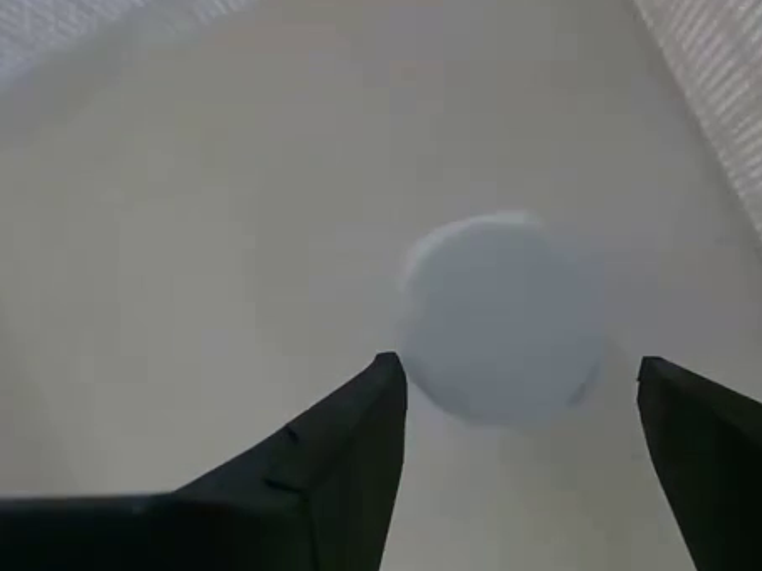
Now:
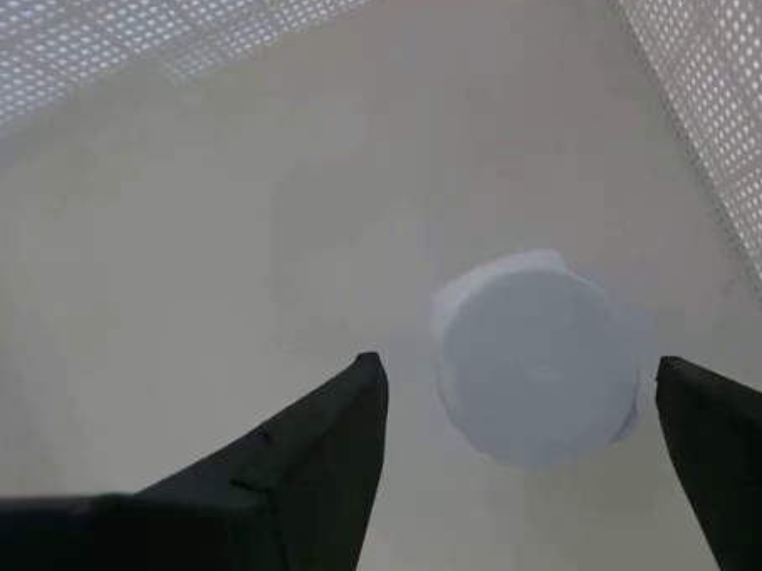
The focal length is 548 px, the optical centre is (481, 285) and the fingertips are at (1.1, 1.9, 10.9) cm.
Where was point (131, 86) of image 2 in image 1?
[105, 53]
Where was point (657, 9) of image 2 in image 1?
out of view
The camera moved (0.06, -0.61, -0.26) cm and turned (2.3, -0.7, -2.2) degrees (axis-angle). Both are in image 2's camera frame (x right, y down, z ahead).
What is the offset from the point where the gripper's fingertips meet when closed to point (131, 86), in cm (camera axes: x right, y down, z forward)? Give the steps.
Same point in image 1: (105, 53)
Lens distortion: small
Without the rotation = (105, 53) rotated by (-2.3, 0.7, 2.2) degrees = (129, 67)
Parallax in y = 67 − 86 = -19 px
Pixels from centre = 67 − 285 = -218 px
Depth = (focal length × move down − pixels from centre × move ahead) / parallax = (548 × (-0.61) − (-218) × (-0.26)) / (-19) = (-334.28 − 56.68) / (-19) = -390.96 / (-19) = 20.6 cm
Right of the camera ≈ -13.3 cm
Down from the camera ≈ -7.6 cm
From the fingertips = (right, down, depth) − fingertips = (-13.3, -7.6, 20.6) − (1.1, 1.9, 10.9) = (-14.4, -9.5, 9.7) cm
Between the fingers? no
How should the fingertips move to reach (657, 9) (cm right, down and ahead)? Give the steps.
Same point in image 1: out of view, so can't triangulate
Estimated depth ≈ 17.5 cm
Right of the camera = (x − centre x) × depth / focal length = (657 − 481) × 17.5 / 548 = 5.6 cm
Down from the camera = (y − centre y) × depth / focal length = (9 − 285) × 17.5 / 548 = -8.8 cm
From the fingertips = (right, down, depth) − fingertips = (5.6, -8.8, 17.5) − (1.1, 1.9, 10.9) = (4.5, -10.7, 6.6) cm
Between the fingers? no
